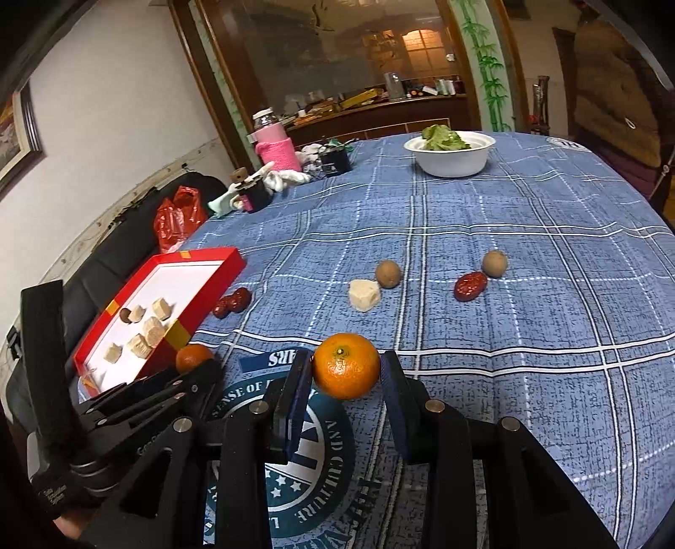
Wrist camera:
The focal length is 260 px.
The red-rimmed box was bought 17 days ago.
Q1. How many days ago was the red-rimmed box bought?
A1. 17 days ago

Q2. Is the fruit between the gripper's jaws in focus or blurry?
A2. It's reasonably in focus.

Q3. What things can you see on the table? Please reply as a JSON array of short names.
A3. ["orange fruit", "white bowl with leafy greens", "red-rimmed box", "pale chunks", "round brown balls", "wrinkled dark red fruits", "pink-covered jar", "blue tablecloth"]

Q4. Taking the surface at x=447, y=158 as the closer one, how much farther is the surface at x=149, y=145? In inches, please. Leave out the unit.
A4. 30.3

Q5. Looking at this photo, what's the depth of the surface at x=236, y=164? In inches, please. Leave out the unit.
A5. 60.6

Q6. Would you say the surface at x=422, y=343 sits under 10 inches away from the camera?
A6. Yes.

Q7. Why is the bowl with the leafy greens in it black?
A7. It isn't black; it's white.

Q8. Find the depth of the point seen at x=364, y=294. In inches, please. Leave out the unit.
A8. 7.8

